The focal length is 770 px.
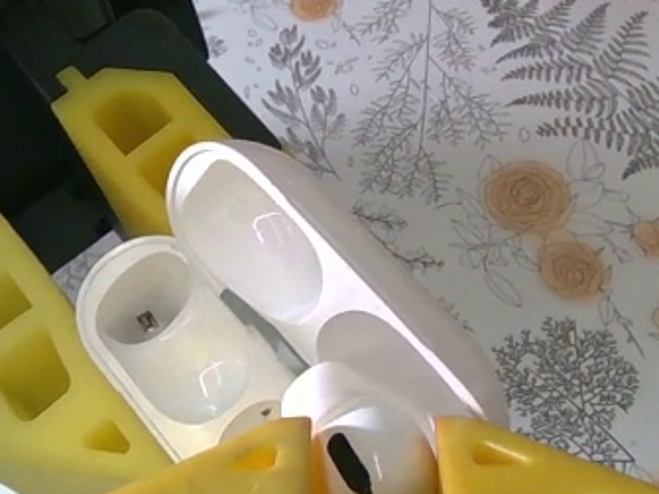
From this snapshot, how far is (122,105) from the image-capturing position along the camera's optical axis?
0.131 metres

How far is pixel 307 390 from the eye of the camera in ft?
0.317

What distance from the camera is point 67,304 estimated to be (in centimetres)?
12.0

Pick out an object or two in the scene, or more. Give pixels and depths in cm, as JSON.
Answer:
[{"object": "open charging case", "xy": [244, 294], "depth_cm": 11.1}]

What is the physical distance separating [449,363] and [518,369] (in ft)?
0.715

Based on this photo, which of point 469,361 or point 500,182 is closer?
point 469,361

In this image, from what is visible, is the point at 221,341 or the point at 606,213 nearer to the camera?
the point at 221,341

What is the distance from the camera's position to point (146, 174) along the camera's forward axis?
0.418ft

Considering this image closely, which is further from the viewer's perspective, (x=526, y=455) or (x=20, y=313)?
(x=20, y=313)

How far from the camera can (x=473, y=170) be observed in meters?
0.356

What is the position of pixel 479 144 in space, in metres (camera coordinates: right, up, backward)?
(0.072, 0.049, -0.364)

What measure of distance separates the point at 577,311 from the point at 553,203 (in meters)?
0.054

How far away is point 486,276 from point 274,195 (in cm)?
23.7

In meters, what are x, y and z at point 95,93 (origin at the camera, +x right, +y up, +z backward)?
(-0.039, 0.026, -0.128)

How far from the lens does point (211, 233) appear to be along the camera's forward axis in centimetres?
11.2

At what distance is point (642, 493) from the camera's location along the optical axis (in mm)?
72

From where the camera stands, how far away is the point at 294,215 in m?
0.101

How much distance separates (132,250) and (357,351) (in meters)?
0.039
